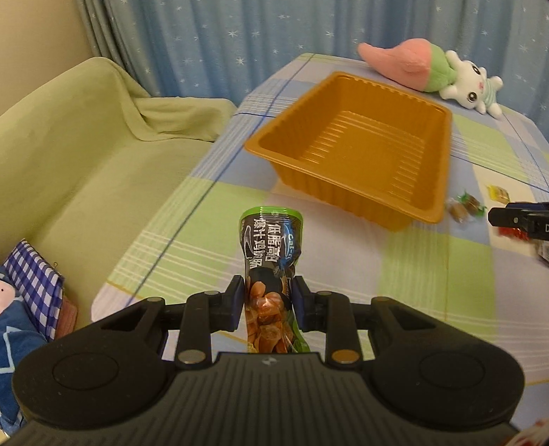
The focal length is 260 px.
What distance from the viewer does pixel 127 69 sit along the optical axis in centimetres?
94.6

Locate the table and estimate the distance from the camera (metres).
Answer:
[452, 276], 0.230 metres

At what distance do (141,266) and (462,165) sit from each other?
48.0 cm

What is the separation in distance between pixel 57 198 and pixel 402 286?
1.133m

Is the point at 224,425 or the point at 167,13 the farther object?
the point at 167,13

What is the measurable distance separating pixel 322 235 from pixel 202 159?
8.23 inches

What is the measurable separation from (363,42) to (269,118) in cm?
51.9

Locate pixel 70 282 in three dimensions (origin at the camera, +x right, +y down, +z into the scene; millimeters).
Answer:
(-620, 187, 606)

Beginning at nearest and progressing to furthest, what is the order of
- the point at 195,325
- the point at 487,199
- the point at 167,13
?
the point at 195,325
the point at 487,199
the point at 167,13

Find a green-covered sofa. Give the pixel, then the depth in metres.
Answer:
(72, 153), 0.790 metres

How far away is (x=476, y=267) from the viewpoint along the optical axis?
9.10 inches

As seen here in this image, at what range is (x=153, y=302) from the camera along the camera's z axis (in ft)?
0.294

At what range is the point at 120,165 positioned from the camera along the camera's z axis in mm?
928

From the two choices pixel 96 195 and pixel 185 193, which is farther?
pixel 96 195

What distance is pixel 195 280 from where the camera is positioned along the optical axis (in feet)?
0.817

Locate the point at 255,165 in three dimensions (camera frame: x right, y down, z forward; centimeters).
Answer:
(-2.6, -7.8, 34.9)

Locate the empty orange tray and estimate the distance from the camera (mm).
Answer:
(434, 206), 208 mm

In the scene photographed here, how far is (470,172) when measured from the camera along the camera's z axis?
32.7 cm

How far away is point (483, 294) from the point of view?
210 mm

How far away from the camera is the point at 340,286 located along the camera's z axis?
0.237m
